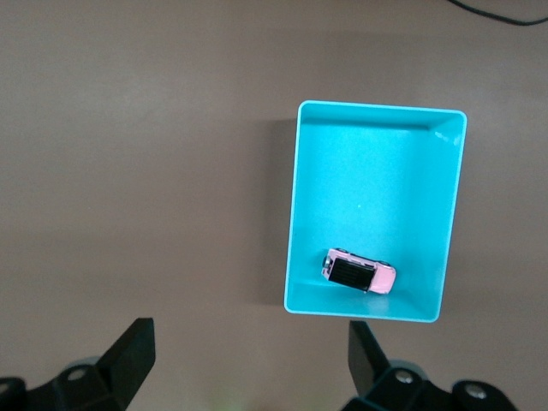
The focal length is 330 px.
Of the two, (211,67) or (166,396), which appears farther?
(166,396)

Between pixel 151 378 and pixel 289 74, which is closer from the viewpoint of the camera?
pixel 289 74

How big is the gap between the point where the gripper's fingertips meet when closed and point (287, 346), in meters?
0.49

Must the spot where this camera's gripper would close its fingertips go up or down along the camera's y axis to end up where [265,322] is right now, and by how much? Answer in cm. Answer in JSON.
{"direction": "down", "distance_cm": 15.1}

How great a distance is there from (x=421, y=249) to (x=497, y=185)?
17.7cm

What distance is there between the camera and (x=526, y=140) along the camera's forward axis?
21.48 inches

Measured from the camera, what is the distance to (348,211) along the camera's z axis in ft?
1.88

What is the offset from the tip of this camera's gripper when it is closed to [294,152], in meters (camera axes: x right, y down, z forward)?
(0.043, -0.151, 0.397)

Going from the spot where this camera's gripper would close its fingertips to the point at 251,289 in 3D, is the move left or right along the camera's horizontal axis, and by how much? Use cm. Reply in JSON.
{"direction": "left", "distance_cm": 3.4}

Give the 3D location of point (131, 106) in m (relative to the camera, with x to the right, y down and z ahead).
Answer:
(-0.246, -0.171, 0.561)

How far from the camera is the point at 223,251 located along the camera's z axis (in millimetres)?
589

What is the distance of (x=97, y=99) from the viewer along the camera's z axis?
1.842ft

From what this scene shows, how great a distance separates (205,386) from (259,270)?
0.26 metres

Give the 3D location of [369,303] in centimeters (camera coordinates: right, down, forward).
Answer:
(14.8, 15.4, 52.6)

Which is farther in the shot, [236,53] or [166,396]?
[166,396]

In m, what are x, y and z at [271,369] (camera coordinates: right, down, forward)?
(-0.010, 0.304, 0.617)

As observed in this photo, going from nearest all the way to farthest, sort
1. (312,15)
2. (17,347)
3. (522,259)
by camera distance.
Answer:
(312,15) → (522,259) → (17,347)

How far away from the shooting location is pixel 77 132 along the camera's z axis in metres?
0.57

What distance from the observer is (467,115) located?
544 millimetres

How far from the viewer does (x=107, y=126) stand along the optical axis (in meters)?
0.57

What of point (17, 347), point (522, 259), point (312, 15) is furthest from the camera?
point (17, 347)

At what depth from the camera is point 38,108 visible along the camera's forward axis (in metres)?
0.57

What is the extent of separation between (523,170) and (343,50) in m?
0.36

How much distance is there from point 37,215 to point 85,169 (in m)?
0.13

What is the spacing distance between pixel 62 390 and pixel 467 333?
2.177 feet

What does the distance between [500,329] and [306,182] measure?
17.23 inches

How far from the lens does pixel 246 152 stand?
1.851ft
